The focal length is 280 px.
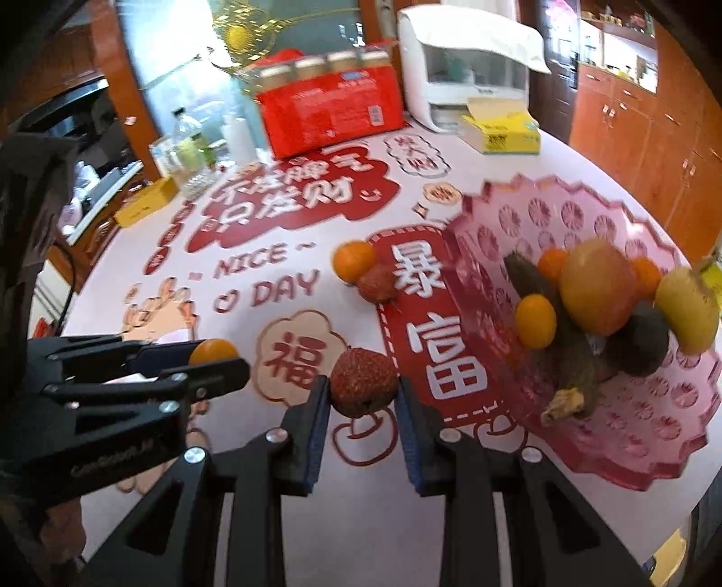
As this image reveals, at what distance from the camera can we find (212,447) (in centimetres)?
17.1

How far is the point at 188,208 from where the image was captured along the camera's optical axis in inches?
17.01

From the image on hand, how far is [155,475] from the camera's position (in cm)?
15.4

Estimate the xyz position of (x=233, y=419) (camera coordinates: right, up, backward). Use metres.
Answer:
(-0.098, -0.083, -0.184)

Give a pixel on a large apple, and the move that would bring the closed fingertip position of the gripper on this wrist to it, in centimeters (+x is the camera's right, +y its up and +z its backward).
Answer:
(598, 287), offset (14.1, 5.1, 0.9)

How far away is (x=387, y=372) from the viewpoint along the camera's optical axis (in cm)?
11.6

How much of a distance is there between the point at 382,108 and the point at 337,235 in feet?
1.185

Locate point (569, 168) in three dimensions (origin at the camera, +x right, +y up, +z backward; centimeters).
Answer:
(38.3, 26.3, -34.8)

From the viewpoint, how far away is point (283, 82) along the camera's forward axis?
35.4 cm

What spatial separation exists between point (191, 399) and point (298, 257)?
208 millimetres

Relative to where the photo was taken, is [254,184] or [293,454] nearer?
[293,454]

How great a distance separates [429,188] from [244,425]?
0.336 m

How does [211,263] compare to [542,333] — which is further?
[211,263]

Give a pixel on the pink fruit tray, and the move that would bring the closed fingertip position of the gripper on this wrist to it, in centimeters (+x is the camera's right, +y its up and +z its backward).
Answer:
[564, 208], offset (20.0, 13.8, -7.6)

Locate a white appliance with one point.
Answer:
[469, 77]

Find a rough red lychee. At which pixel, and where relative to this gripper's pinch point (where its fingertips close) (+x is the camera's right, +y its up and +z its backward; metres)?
(363, 383), offset (0.000, 0.007, 0.018)

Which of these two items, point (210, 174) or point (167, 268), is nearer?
point (167, 268)

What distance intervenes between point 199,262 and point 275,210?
0.125 metres

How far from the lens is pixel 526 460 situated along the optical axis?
0.062 meters

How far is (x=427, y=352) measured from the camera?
19.6 centimetres

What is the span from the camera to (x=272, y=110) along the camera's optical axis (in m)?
0.386
